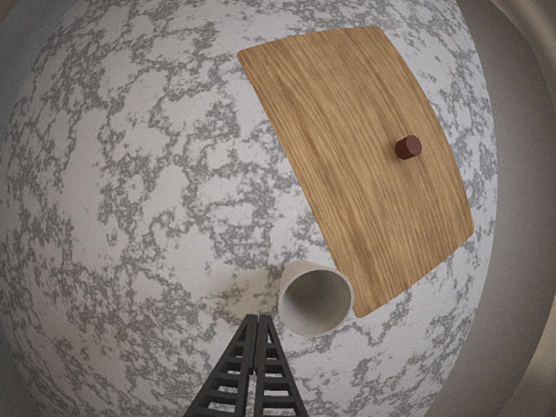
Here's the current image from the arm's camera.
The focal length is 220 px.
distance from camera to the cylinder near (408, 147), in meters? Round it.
0.26 meters

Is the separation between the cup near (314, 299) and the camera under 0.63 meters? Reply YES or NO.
YES

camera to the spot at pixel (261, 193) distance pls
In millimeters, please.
275 millimeters

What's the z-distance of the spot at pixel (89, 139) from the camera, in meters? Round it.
0.25 meters

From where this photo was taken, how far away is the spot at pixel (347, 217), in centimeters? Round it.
28 centimeters

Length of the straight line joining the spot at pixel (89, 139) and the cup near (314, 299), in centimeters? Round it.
41 centimeters

